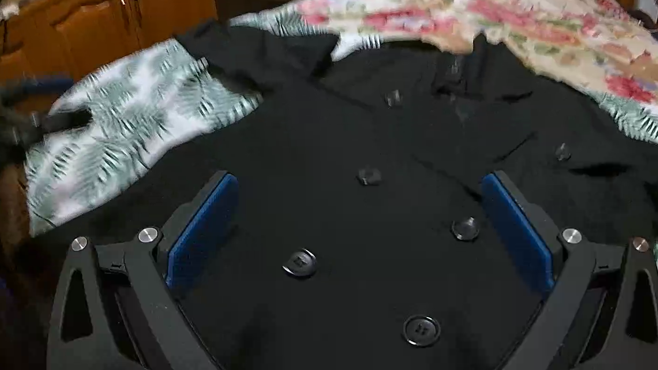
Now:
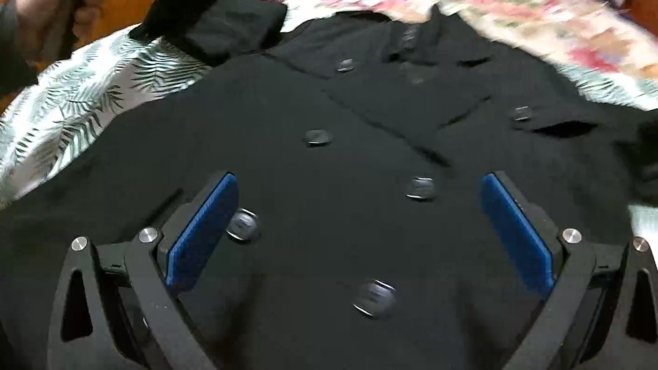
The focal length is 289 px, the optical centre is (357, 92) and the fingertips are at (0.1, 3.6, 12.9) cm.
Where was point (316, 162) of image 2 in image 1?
[369, 201]
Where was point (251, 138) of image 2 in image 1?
[306, 175]
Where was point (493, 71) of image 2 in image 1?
[537, 106]
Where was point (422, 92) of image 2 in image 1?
[468, 129]
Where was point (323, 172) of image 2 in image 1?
[375, 211]
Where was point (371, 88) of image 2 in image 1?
[420, 124]
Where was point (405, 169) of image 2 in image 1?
[452, 210]
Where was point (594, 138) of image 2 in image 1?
[627, 178]
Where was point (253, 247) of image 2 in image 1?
[303, 282]
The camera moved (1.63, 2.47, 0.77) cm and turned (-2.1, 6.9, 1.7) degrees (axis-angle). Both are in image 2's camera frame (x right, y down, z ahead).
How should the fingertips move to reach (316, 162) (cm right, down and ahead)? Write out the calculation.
Match in image 1: (369, 201)
Lens distortion: too large to triangulate
Depth by eye ~ 20.2 cm
Right of the camera = (x - centre x) * depth / focal length = (316 - 357) * 20.2 / 289 = -2.9 cm
Down from the camera = (y - centre y) * depth / focal length = (162 - 92) * 20.2 / 289 = 4.9 cm
From the fingertips = (right, down, depth) - fingertips = (-2.9, 4.9, 20.2) - (0.1, 3.6, 12.9) = (-3.0, 1.3, 7.3) cm
Is that point where the fingertips would close? no
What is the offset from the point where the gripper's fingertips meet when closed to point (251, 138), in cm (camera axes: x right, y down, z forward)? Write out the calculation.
Match in image 1: (306, 175)
Lens distortion: small
With the camera's turn undone = (306, 175) rotated by (2.1, -6.9, -1.7) degrees = (272, 168)
Shift in y = 168 - 138 = 30 px
Pixels from centre = 168 - 92 = 76 px
Depth = (focal length * move down - pixels from centre * move ahead) / shift = (289 * 2.47 - 76 * 0.77) / 30 = (713.83 - 58.52) / 30 = 655.31 / 30 = 21.8 cm
Right of the camera ~ -8.5 cm
Down from the camera ~ 3.7 cm
From the fingertips = (right, down, depth) - fingertips = (-8.5, 3.7, 21.8) - (0.1, 3.6, 12.9) = (-8.6, 0.1, 8.9) cm
Is that point where the fingertips would close? no
